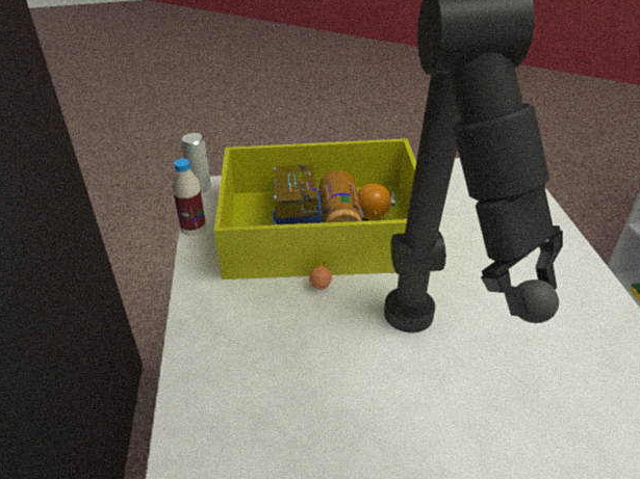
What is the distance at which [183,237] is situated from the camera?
1.152m

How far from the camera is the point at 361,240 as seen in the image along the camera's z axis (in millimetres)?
1011

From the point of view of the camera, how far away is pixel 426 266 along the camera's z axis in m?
0.866

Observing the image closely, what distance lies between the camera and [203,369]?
0.885 metres

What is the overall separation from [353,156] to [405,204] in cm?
15.6

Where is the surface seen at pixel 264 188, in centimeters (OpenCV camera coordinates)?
(-12.8, -11.8, 127.1)

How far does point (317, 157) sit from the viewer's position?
48.40 inches

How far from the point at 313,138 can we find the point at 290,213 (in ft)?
6.225

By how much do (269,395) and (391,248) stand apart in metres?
0.304

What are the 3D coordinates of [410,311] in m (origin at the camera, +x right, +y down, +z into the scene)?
(0.150, 0.120, 0.938)

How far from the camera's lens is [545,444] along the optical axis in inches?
31.33

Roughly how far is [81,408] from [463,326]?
0.837 meters

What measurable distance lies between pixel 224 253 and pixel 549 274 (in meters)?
0.620

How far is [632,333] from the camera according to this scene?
0.956 metres

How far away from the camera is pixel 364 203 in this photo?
1148 mm

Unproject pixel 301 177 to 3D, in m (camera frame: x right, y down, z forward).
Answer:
(-0.040, -0.132, 1.162)

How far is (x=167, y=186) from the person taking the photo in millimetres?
2581

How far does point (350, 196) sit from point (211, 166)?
1792 mm
